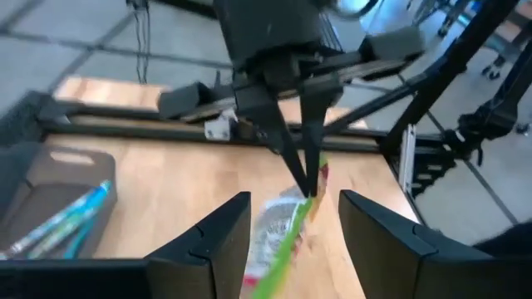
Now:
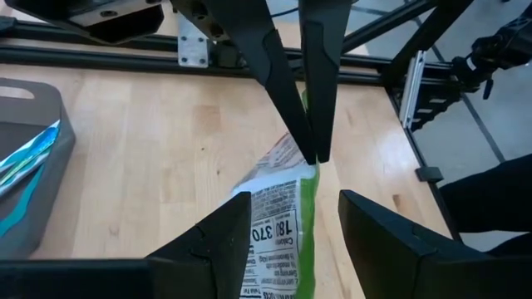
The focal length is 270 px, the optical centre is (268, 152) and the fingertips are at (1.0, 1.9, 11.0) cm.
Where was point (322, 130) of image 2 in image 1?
[313, 174]
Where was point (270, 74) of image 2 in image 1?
[285, 151]
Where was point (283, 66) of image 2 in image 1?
[288, 140]
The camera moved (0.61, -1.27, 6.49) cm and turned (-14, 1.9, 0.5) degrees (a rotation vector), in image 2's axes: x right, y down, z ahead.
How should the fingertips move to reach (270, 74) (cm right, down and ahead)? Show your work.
Same point in image 1: (285, 151)
Lens distortion: small
Corrected for the turn = (285, 151) rotated by (14, -1.9, -0.5) degrees = (276, 84)
Shift in y = 84 − 74 = 10 px
Pixels from centre = 84 − 152 = -68 px
Depth = (focal length × move down − pixels from centre × move ahead) / shift = (270 × (-1.27) − (-68) × 6.49) / 10 = (-342.9 − (-441.32)) / 10 = 98.42 / 10 = 9.8 cm
Right of the camera = (x − centre x) × depth / focal length = (270 − 268) × 9.8 / 270 = 0.1 cm
Down from the camera = (y − centre y) × depth / focal length = (74 − 152) × 9.8 / 270 = -2.8 cm
From the fingertips = (right, down, depth) − fingertips = (0.1, -2.8, 9.8) − (1.0, 1.9, 11.0) = (-0.9, -4.7, -1.2) cm
Would closing now pinch that exact spot? no
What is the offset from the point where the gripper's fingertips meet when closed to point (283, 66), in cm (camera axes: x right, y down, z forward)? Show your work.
Same point in image 1: (288, 140)
Lens distortion: small
Corrected for the turn = (288, 140) rotated by (14, -1.9, -0.5) degrees = (279, 72)
Shift in y = 72 − 66 = 6 px, too small to triangulate
Depth ≈ 9.9 cm
Right of the camera = (x − centre x) × depth / focal length = (283 − 268) × 9.9 / 270 = 0.6 cm
Down from the camera = (y − centre y) × depth / focal length = (66 − 152) × 9.9 / 270 = -3.2 cm
From the fingertips = (right, down, depth) − fingertips = (0.6, -3.2, 9.9) − (1.0, 1.9, 11.0) = (-0.4, -5.1, -1.1) cm
Would closing now pinch that exact spot? no
